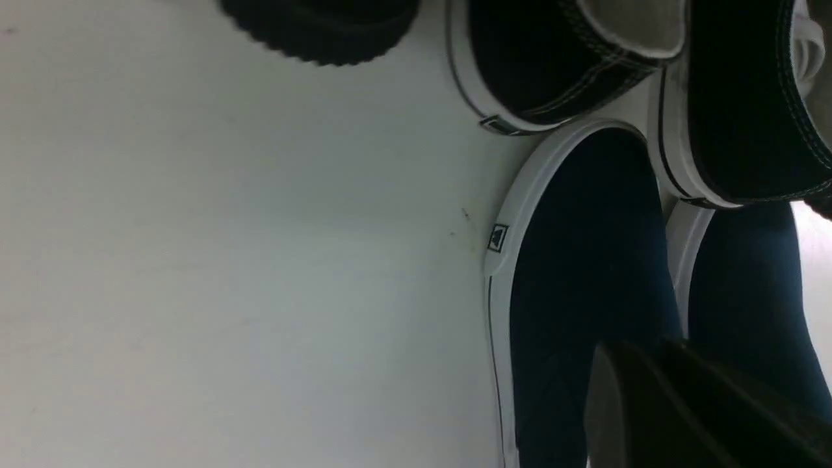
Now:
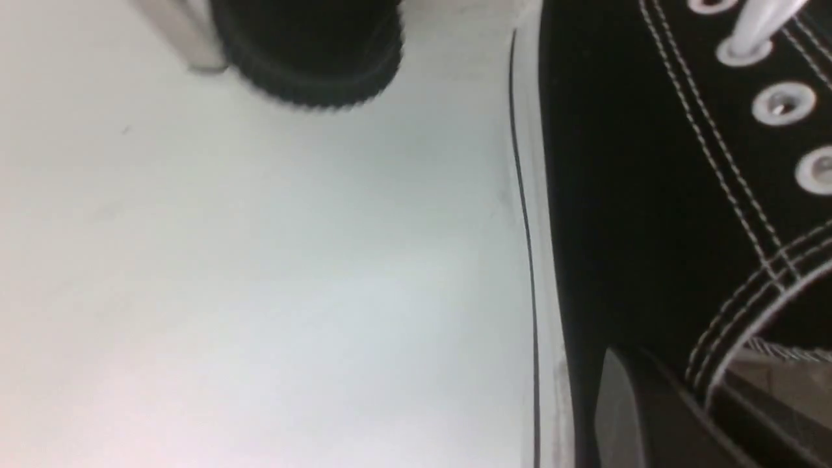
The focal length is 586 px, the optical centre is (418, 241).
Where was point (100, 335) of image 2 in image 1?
out of view
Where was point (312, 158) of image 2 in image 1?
[248, 123]
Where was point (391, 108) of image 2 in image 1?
[356, 83]
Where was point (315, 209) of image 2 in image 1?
[241, 187]
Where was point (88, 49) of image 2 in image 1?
out of view
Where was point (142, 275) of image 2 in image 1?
out of view
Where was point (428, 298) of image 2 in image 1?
[362, 318]
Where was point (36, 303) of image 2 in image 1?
out of view
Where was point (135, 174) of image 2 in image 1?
out of view
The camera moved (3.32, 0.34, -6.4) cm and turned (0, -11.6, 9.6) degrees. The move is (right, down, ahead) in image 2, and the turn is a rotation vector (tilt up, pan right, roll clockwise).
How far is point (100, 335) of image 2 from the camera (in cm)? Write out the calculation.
Same point in image 1: out of view, so can't triangulate
Estimated depth ~ 34.3 cm
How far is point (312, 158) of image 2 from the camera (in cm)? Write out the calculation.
Same point in image 1: (248, 123)
Lens distortion: small
Corrected for the turn = (248, 123) rotated by (0, 11.6, -9.6) degrees = (354, 147)
Disparity in x = 354 - 312 = 42 px
Pixels from centre = 354 - 418 = -64 px
Depth = (focal length * move right - pixels from centre * move ahead) / disparity = (586 * 3.32 - (-64) * (-6.4)) / 42 = (1945.52 - 409.6) / 42 = 1535.92 / 42 = 36.6 cm
